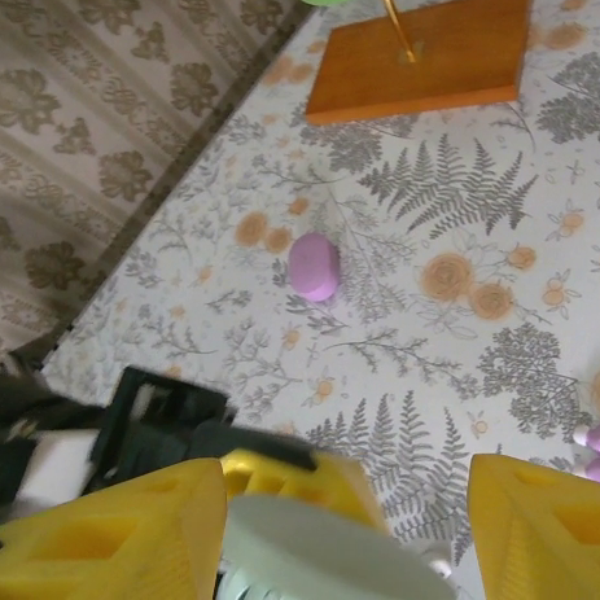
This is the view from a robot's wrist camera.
### What distance along the pointing axis separates the jaws from the lilac case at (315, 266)?
approx. 0.322 metres

### The gripper needs to line up with the lilac case; what side-to-side move does that take?
left: 0.020 metres

